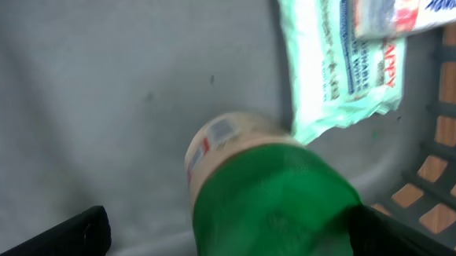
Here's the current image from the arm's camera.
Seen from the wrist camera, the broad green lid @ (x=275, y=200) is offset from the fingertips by 1.5 cm to the right.
